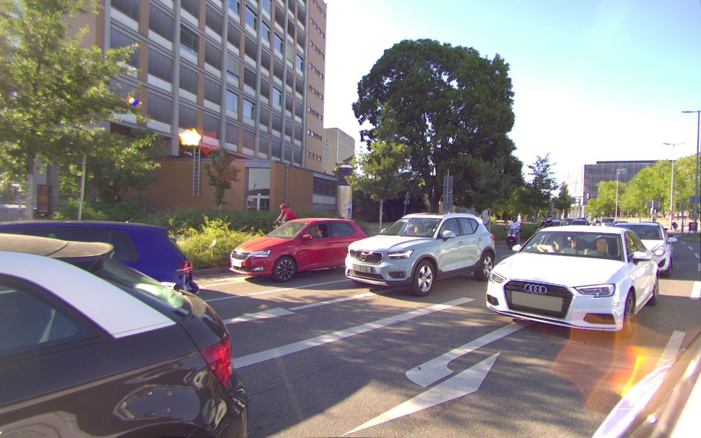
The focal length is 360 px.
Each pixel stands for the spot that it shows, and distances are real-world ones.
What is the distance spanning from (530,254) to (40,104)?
34.8 feet

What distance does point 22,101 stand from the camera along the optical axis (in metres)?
7.15

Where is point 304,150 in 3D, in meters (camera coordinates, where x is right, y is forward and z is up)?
(-6.74, 59.66, 10.22)

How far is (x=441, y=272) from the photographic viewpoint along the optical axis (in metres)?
7.55

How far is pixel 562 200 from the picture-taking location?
1850 inches

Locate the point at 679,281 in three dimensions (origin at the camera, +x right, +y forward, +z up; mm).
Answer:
(8074, 8771, -1563)

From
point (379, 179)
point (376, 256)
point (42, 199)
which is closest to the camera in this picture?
point (376, 256)

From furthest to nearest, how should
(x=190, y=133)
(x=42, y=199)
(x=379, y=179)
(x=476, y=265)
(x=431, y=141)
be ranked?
1. (x=190, y=133)
2. (x=431, y=141)
3. (x=42, y=199)
4. (x=379, y=179)
5. (x=476, y=265)

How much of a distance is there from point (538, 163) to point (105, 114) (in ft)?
110

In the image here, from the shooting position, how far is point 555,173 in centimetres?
3199

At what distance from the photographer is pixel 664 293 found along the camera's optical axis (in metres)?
7.33

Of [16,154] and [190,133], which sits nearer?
[16,154]

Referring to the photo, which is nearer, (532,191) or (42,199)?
(42,199)

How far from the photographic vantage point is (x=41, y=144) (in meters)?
8.04

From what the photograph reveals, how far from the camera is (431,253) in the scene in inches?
282

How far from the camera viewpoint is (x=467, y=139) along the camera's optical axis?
31179mm

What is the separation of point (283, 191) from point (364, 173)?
14.0 m

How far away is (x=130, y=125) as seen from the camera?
28706 millimetres

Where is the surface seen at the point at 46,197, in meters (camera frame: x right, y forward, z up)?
(-19.95, 24.19, 1.12)

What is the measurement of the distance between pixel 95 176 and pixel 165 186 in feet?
16.5

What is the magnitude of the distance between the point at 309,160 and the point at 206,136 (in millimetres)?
25077

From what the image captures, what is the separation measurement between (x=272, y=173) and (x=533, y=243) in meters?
23.0

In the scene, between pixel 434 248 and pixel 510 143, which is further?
pixel 510 143
